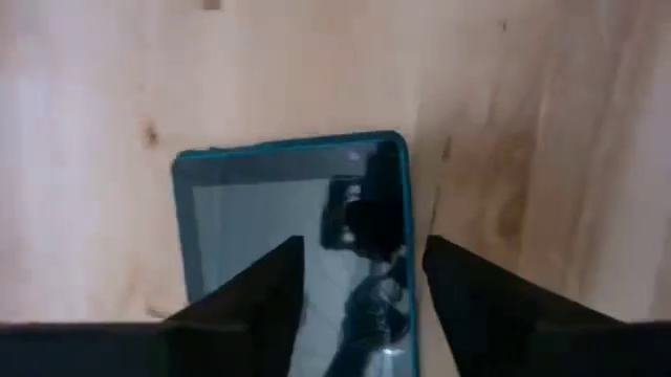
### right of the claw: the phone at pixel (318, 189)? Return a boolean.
false

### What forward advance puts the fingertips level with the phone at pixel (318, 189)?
5.9 cm

